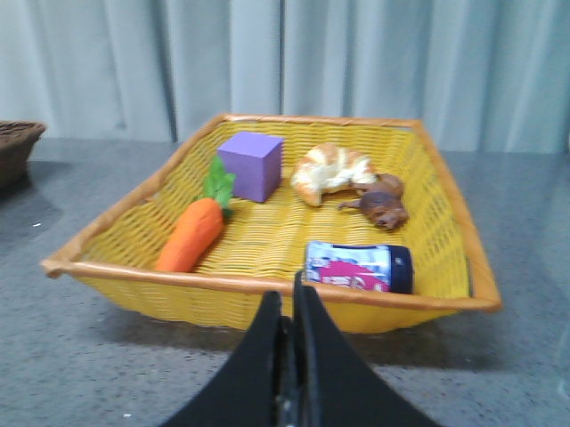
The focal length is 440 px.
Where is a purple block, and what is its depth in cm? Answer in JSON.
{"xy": [250, 155], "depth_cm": 48.9}
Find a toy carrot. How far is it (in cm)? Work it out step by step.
Pixel: (199, 227)
Edge pixels: (185, 211), (220, 231)
Span in pixels = sqrt((220 - 185)**2 + (231 - 211)**2) = 40 px
Real span ~ 3.9 cm
Distance from the camera = focal length * real span / span in pixels = 440 * 3.9 / 40 = 42.9 cm
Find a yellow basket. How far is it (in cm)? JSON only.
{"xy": [256, 258], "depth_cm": 41.1}
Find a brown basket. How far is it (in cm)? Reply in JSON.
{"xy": [19, 135], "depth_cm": 57.6}
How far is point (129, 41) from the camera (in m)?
0.731
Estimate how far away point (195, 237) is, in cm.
39.2
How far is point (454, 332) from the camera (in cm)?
32.6
